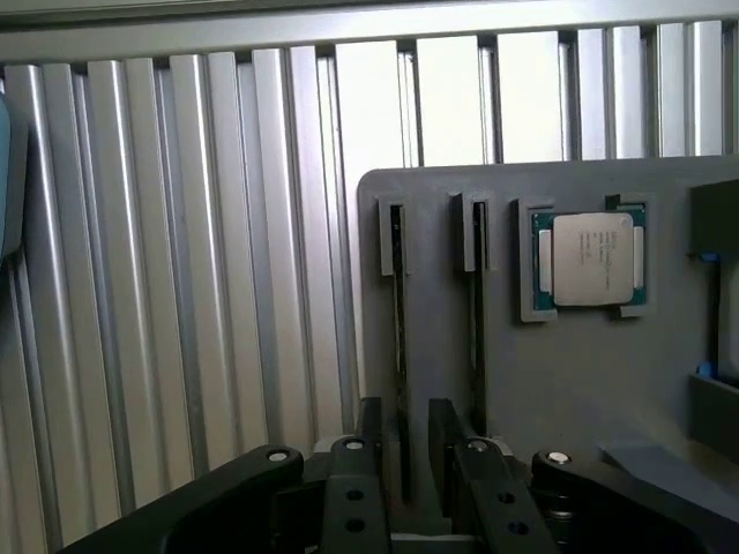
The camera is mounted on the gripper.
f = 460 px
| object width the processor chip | 3.8 cm |
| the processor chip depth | 20.7 cm |
